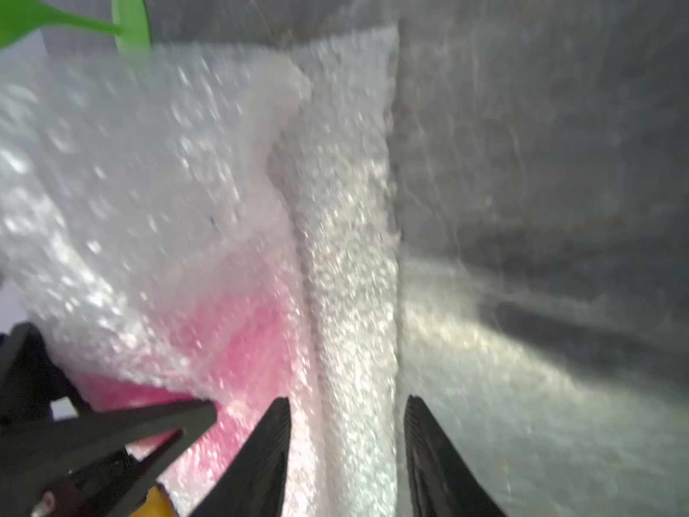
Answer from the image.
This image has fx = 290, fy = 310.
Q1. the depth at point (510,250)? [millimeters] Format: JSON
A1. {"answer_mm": 100}

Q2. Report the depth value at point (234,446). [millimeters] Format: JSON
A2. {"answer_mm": 162}

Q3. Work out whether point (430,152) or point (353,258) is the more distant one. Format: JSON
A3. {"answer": "point (353,258)"}

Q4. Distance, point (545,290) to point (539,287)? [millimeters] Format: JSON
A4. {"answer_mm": 2}

